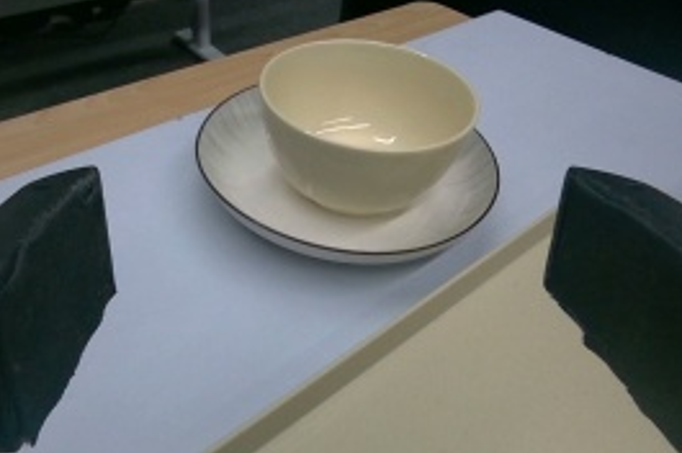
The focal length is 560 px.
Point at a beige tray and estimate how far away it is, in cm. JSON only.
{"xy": [469, 431], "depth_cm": 23.7}
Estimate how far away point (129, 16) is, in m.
2.163
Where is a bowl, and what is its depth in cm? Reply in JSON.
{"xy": [371, 109], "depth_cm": 36.5}
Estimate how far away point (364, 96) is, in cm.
36.3
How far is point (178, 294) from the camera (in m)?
0.287
